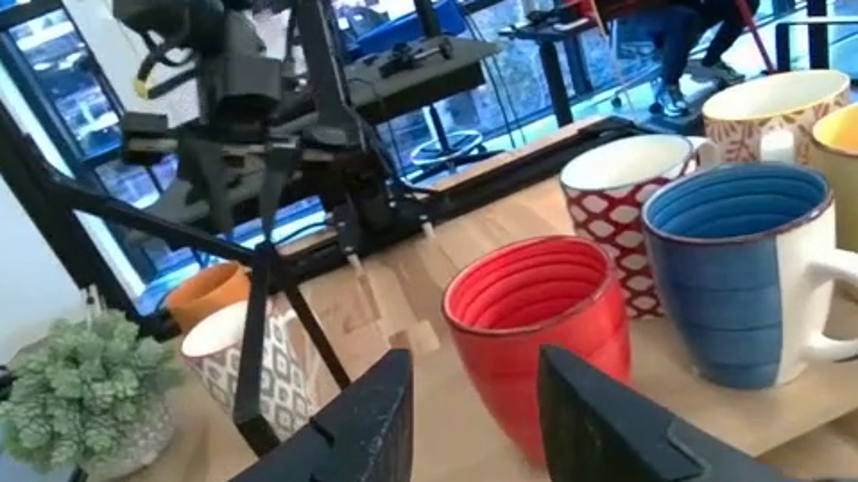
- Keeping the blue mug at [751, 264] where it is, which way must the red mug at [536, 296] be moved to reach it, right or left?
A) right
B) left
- A)
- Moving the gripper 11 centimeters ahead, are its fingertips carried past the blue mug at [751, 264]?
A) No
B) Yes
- A)
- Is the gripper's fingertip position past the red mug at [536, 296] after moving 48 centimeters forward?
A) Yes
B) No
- A)
